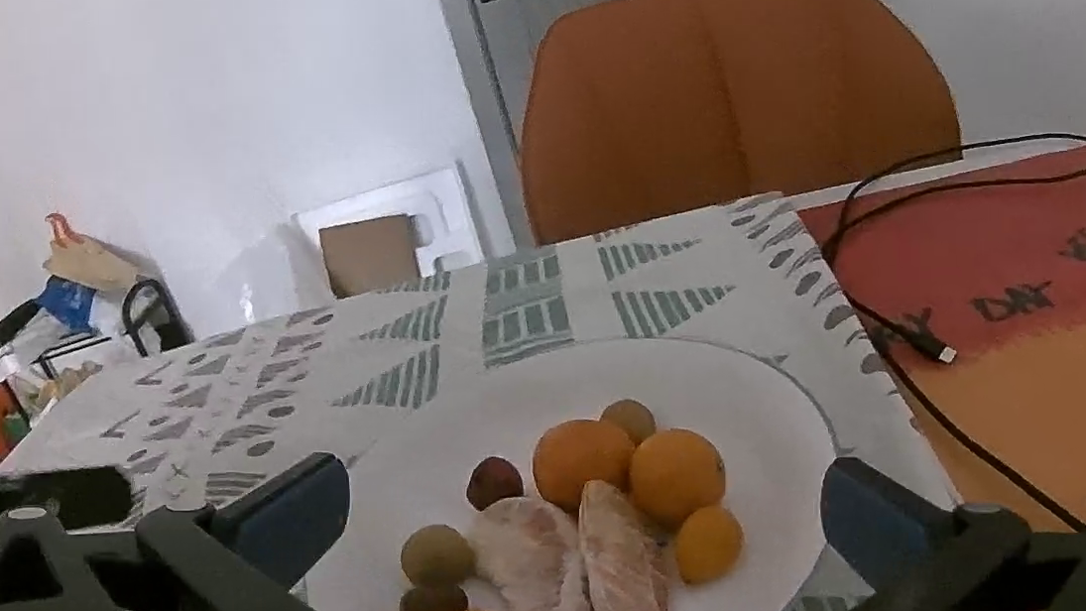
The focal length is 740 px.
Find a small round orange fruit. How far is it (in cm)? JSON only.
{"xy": [677, 471], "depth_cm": 26.9}
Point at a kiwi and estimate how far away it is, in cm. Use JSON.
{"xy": [435, 556], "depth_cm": 27.5}
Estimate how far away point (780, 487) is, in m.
0.260
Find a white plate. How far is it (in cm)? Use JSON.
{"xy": [766, 427], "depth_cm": 28.9}
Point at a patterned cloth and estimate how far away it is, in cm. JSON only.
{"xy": [209, 418], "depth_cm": 47.9}
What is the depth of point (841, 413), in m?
0.308
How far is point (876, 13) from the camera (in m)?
0.747
